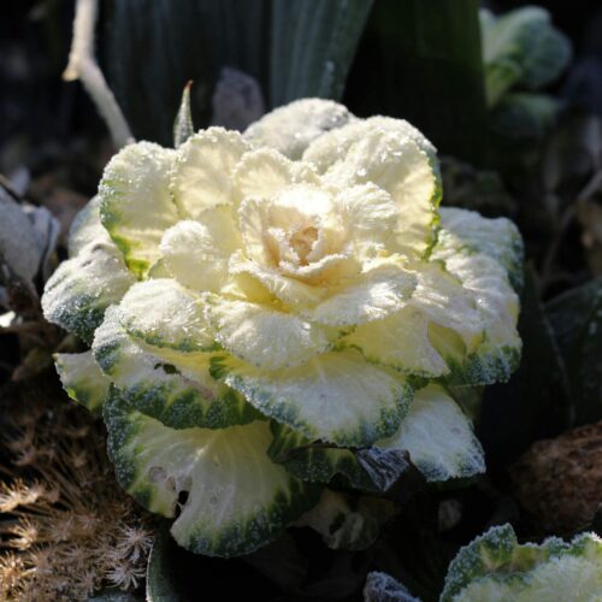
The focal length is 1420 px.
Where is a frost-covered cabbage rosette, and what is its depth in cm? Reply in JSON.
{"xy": [282, 317], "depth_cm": 62.4}
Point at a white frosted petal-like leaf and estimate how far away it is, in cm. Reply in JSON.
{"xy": [206, 478], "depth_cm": 64.8}
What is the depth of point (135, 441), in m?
0.65
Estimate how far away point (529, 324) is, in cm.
79.8
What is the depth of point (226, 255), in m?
0.65
